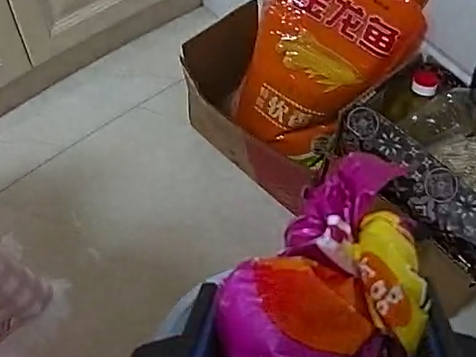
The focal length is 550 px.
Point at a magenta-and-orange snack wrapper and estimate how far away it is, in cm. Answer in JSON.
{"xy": [323, 320], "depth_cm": 9.9}
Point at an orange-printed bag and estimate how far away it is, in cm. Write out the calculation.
Pixel: (343, 14)
Edges: (260, 21), (418, 47)
Apparent size = √((418 − 260)² + (47 − 21)²) = 160 px
Real size ≈ 23.8 cm
Depth = focal length × real size / apparent size = 550 × 23.8 / 160 = 81.8 cm
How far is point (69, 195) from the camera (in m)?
0.908
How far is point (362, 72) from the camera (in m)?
0.774
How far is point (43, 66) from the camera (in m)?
0.975
